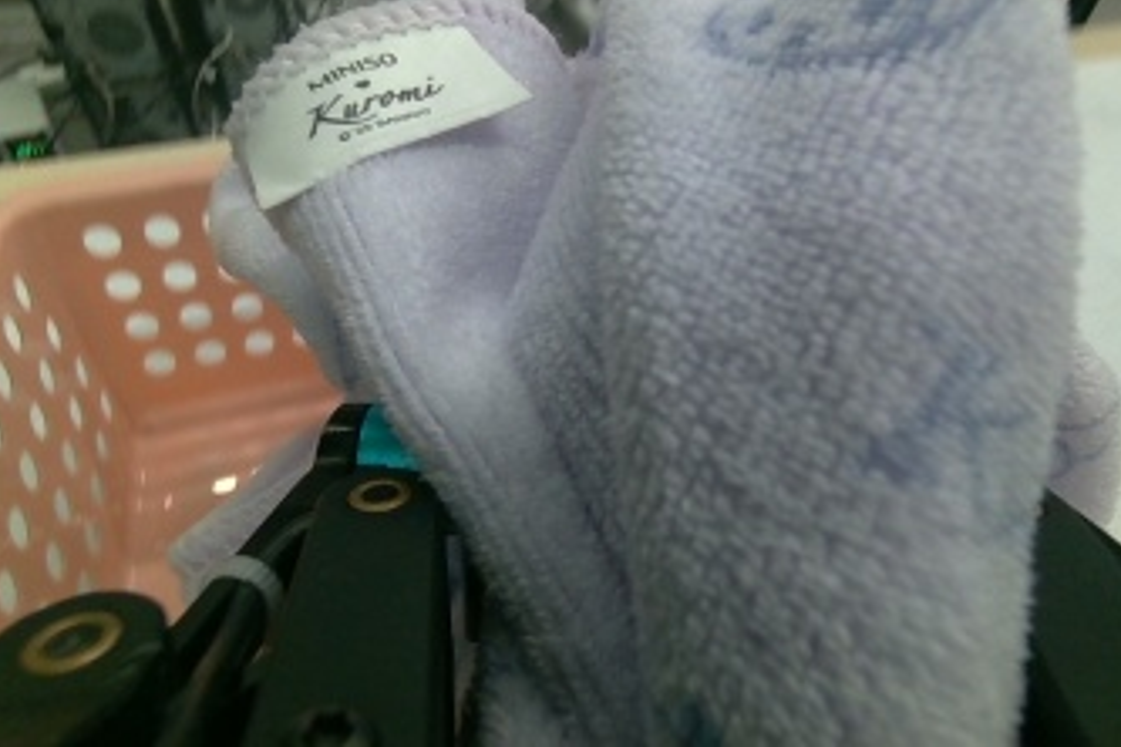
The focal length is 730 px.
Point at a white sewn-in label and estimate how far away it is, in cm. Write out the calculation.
Location: (415, 82)
Edge pixels: (239, 155), (485, 54)
Apparent size = √((485 − 239)² + (155 − 54)²) = 266 px
True size ≈ 3.3 cm
Depth = focal length × true size ÷ apparent size = 730 × 3.3 ÷ 266 = 9.1 cm
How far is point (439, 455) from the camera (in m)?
0.077
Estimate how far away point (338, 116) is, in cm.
8.7
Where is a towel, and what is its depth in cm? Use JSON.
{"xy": [688, 294], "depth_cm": 6.1}
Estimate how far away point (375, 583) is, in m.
0.064
